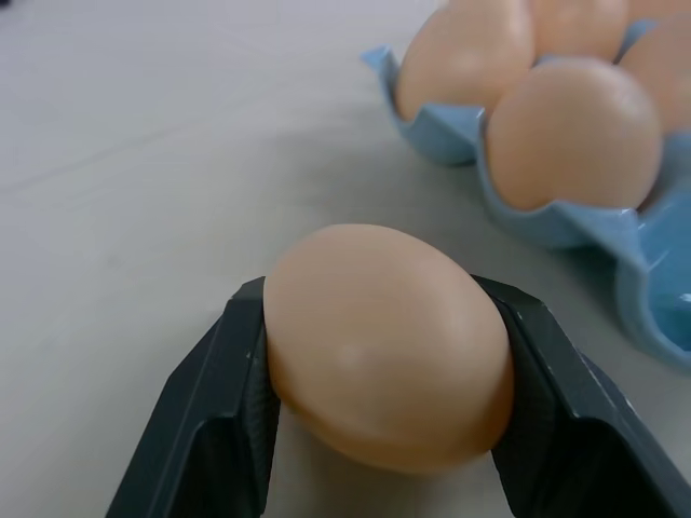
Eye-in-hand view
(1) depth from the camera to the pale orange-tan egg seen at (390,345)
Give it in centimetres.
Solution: 6.6 cm
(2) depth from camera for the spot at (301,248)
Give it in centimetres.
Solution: 8.1 cm
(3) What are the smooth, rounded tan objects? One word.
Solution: Eggs
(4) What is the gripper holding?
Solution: A brown egg.
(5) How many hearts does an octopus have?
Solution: An octopus has three hearts.
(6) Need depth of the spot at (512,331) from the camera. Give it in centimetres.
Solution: 7.1 cm
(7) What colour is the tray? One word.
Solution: Blue
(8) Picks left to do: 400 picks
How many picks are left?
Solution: There are 400 picks left.
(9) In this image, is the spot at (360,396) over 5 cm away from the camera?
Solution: yes
